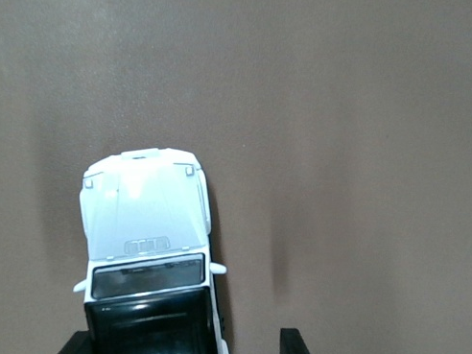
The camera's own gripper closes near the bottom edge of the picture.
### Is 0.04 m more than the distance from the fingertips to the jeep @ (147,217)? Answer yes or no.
No.

